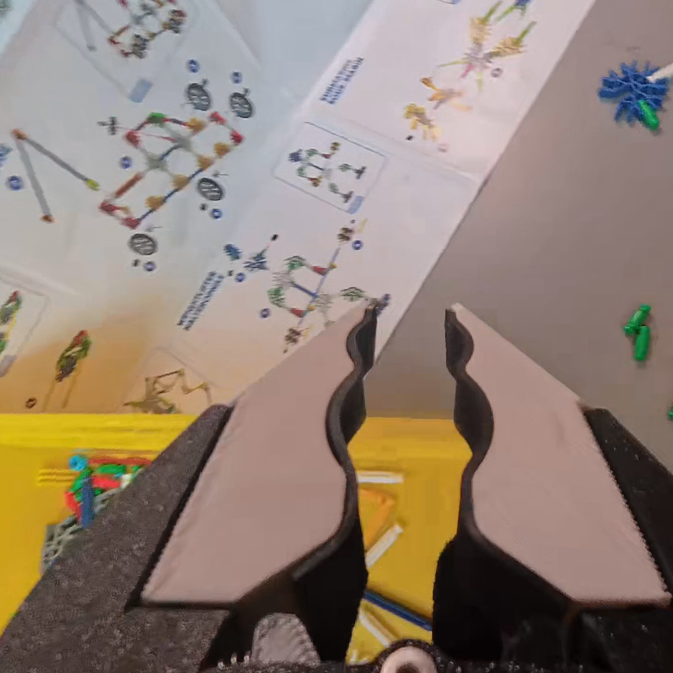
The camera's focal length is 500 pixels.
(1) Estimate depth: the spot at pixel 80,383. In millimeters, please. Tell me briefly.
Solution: The camera is 345 millimetres from the spot at pixel 80,383.
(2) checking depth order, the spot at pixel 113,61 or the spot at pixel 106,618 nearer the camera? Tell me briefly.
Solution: It's the spot at pixel 106,618.
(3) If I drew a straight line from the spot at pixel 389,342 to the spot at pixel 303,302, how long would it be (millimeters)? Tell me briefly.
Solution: I get 65 millimetres.
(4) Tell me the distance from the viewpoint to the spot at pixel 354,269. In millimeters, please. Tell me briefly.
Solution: I'd say 320 millimetres.
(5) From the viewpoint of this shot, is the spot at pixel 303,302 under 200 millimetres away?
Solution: No.
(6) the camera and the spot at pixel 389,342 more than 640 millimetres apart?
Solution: No.
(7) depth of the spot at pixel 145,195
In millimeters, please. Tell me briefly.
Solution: Depth: 327 millimetres.
